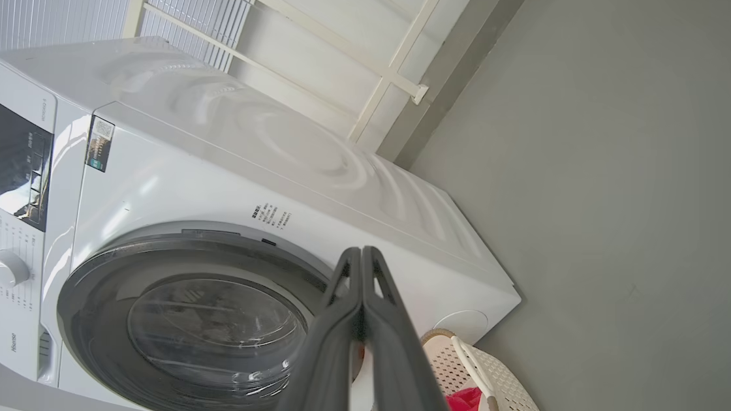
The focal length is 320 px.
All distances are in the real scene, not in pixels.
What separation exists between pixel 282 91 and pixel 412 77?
0.555m

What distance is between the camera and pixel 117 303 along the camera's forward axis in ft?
1.458

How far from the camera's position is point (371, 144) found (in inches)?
58.67

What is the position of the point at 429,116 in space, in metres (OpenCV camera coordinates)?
(0.235, -0.329, 1.235)

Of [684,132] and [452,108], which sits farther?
[452,108]

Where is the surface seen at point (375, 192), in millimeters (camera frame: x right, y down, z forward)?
(19, -24, 637)

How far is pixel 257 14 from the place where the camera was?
1243 millimetres

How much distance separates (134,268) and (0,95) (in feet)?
0.801

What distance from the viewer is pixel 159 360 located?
1.796ft

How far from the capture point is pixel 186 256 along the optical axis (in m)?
0.412

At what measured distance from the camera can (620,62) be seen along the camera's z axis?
64.8 cm

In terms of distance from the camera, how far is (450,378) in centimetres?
58.7

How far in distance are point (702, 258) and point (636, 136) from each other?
24.0 cm

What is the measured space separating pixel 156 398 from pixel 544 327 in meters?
0.708

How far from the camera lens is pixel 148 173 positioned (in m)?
0.385

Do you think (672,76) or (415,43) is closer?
(672,76)

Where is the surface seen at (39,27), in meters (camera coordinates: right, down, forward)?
(-1.288, -0.712, 1.205)

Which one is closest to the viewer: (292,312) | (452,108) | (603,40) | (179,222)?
(179,222)

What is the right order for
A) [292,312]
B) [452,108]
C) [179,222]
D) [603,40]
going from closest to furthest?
[179,222] → [292,312] → [603,40] → [452,108]

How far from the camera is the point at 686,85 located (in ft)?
1.673

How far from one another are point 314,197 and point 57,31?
5.041 ft

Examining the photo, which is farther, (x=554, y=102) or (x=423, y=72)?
(x=423, y=72)

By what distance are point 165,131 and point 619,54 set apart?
2.685ft
